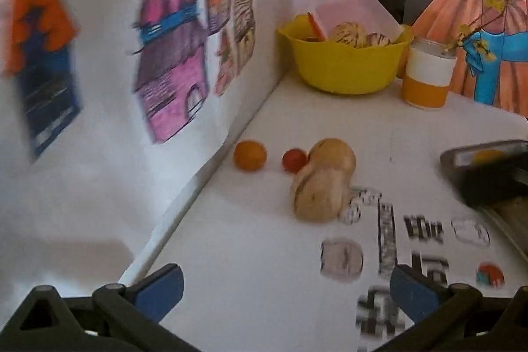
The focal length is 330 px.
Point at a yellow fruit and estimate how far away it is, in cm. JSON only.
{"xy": [331, 152], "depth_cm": 29.7}
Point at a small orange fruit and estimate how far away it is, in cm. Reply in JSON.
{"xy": [251, 154], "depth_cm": 30.9}
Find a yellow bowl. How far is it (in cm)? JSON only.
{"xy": [333, 67], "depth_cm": 44.2}
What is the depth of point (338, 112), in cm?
44.9
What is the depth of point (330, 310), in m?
0.20
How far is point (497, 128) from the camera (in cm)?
46.0
